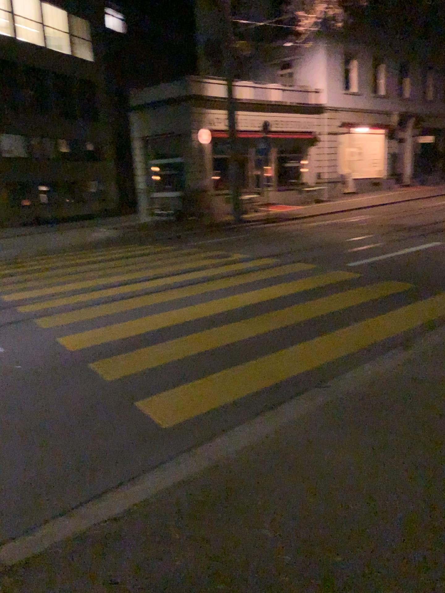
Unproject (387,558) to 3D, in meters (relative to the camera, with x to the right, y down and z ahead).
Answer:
(0.72, 1.17, 2.14)

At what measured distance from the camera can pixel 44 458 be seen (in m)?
3.32

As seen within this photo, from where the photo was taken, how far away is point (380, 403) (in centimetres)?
374

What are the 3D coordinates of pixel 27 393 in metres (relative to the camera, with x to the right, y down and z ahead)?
(-1.67, 0.90, 4.25)

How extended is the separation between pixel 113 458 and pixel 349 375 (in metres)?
2.18

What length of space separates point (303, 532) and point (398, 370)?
2.34 meters

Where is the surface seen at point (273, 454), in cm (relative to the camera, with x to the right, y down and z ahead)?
(33, 104, 313)

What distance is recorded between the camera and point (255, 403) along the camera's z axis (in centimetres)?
398

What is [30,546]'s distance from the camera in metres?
2.41

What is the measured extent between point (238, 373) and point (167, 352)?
33.2 inches

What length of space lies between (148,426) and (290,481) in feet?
4.26

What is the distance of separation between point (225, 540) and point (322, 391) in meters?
1.97

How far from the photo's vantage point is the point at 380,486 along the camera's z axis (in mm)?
2689

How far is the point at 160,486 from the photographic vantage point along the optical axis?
9.53 feet

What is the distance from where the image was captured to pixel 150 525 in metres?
2.50

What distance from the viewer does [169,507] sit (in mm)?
2664

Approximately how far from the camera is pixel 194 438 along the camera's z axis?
3.49 m
